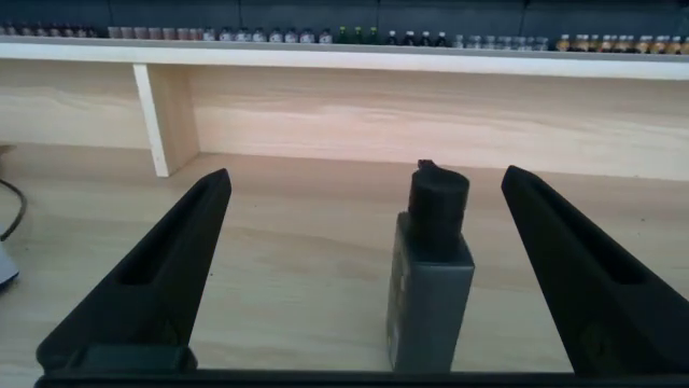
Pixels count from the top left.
Q: At what distance from the camera does the spot at [24, 308] appear?
A: 31.1cm
B: 18.9cm
A: A
Q: Guess how far the spot at [616, 350] is from the lens.
A: 6.9cm
B: 14.7cm
A: A
Q: What is the distance between the camera and the spot at [121, 295]?
A: 2.8cm
B: 1.8cm
C: 4.5cm
D: 7.1cm
A: D
Q: camera to the spot at [278, 275] distance pls
A: 16.6cm
B: 80.0cm
C: 36.4cm
A: C
Q: How far is it from the spot at [278, 275] over to the spot at [87, 257]?
A: 21.0cm
B: 10.5cm
A: A
Q: The spot at [608, 312] is less than 10cm from camera, true?
A: No
B: Yes
A: B
Q: Any idea how far the spot at [24, 308] is from the spot at [616, 350]?
A: 42.3cm
B: 83.2cm
A: A
